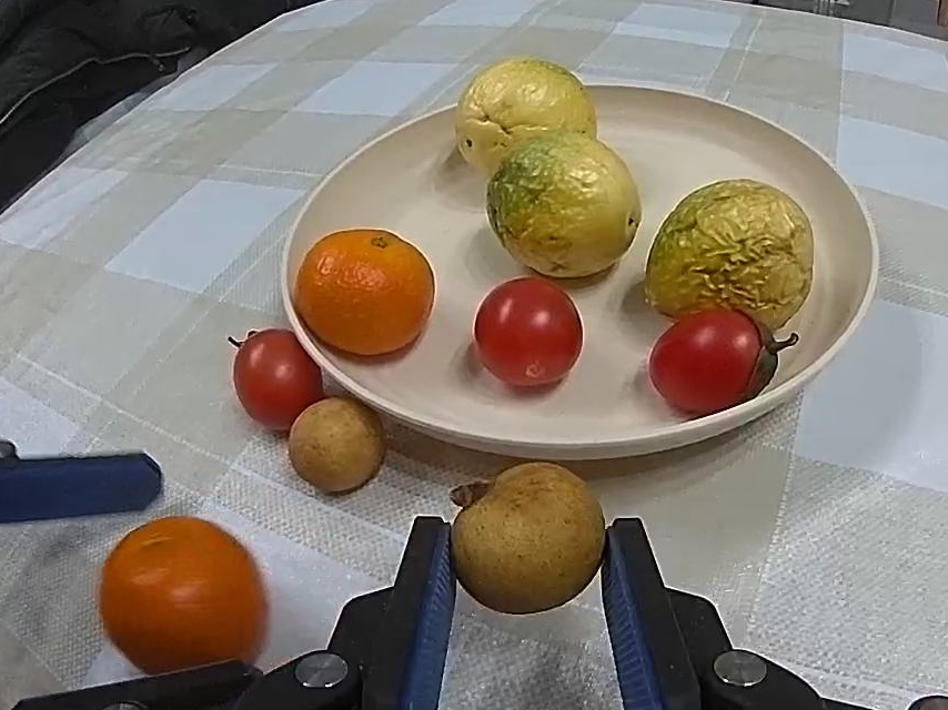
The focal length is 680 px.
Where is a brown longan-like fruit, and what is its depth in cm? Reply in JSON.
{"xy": [528, 536], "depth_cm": 10.9}
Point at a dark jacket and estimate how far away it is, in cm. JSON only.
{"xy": [29, 75], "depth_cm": 55.5}
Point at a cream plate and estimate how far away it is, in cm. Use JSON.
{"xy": [839, 231], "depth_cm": 21.1}
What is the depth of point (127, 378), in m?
0.223
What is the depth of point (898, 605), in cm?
14.1
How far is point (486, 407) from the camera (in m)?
0.193
